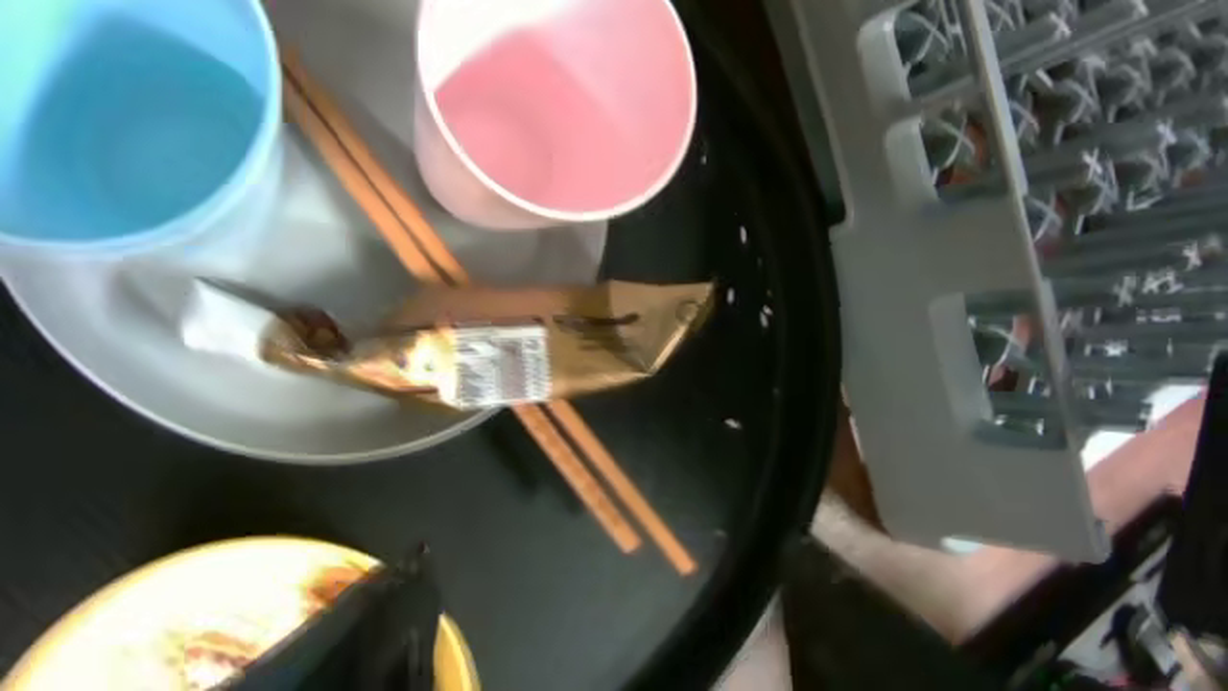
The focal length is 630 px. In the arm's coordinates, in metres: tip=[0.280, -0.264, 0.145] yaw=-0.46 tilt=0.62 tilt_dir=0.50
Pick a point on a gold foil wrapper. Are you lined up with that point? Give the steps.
Gold foil wrapper: at (486, 354)
Spot straight below the gripper: (460, 449)
Gap right in the image: about 0.001 m
Gap up in the image: about 0.035 m
Image right, in the arm's axes = (cos(yaw), sin(yaw)) = (cos(-0.46), sin(-0.46)) = (0.896, -0.444)
Image up, in the arm's axes = (-sin(yaw), cos(yaw)) = (0.444, 0.896)
Move = gap right * image right + gap up * image up = 0.001 * (0.896, -0.444) + 0.035 * (0.444, 0.896) = (0.016, 0.031) m
Target = tip + move = (0.280, -0.264) + (0.016, 0.031) = (0.296, -0.233) m
Length of the move = sqrt(0.016^2 + 0.031^2) = 0.035 m
Lined up (within 0.02 m)? 0.035 >= 0.02, so no
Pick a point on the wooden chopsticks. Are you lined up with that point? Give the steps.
Wooden chopsticks: at (584, 492)
Spot straight below the gripper: (460, 449)
Gap right in the image: about 0.042 m
Gap up in the image: about -0.015 m
Image right, in the arm's axes = (cos(yaw), sin(yaw)) = (cos(-0.46), sin(-0.46)) = (0.896, -0.444)
Image up, in the arm's axes = (-sin(yaw), cos(yaw)) = (0.444, 0.896)
Move = gap right * image right + gap up * image up = 0.042 * (0.896, -0.444) + (-0.015) * (0.444, 0.896) = (0.031, -0.032) m
Target = tip + move = (0.280, -0.264) + (0.031, -0.032) = (0.311, -0.296) m
Length of the move = sqrt(0.031^2 + (-0.032)^2) = 0.045 m
Lined up (within 0.02 m)? 0.045 >= 0.02, so no
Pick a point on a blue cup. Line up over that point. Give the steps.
Blue cup: at (116, 106)
Spot straight below the gripper: (460, 449)
Gap right in the image: about -0.108 m
Gap up in the image: about 0.110 m
Image right, in the arm's axes = (cos(yaw), sin(yaw)) = (cos(-0.46), sin(-0.46)) = (0.896, -0.444)
Image up, in the arm's axes = (-sin(yaw), cos(yaw)) = (0.444, 0.896)
Move = gap right * image right + gap up * image up = -0.108 * (0.896, -0.444) + 0.110 * (0.444, 0.896) = (-0.048, 0.147) m
Target = tip + move = (0.280, -0.264) + (-0.048, 0.147) = (0.232, -0.117) m
Length of the move = sqrt((-0.048)^2 + 0.147^2) = 0.155 m
Lined up already (within 0.02 m)? 0.155 >= 0.02, so no
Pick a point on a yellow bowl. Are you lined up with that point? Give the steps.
Yellow bowl: at (183, 619)
Spot straight below the gripper: (460, 449)
Gap right in the image: about -0.088 m
Gap up in the image: about -0.052 m
Image right, in the arm's axes = (cos(yaw), sin(yaw)) = (cos(-0.46), sin(-0.46)) = (0.896, -0.444)
Image up, in the arm's axes = (-sin(yaw), cos(yaw)) = (0.444, 0.896)
Move = gap right * image right + gap up * image up = -0.088 * (0.896, -0.444) + (-0.052) * (0.444, 0.896) = (-0.102, -0.008) m
Target = tip + move = (0.280, -0.264) + (-0.102, -0.008) = (0.178, -0.272) m
Length of the move = sqrt((-0.102)^2 + (-0.008)^2) = 0.102 m
Lined up (within 0.02 m)? 0.102 >= 0.02, so no
